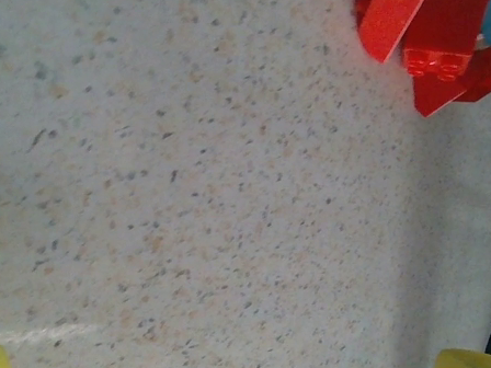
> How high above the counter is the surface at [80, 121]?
0.0 inches
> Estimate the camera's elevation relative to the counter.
4.5 inches
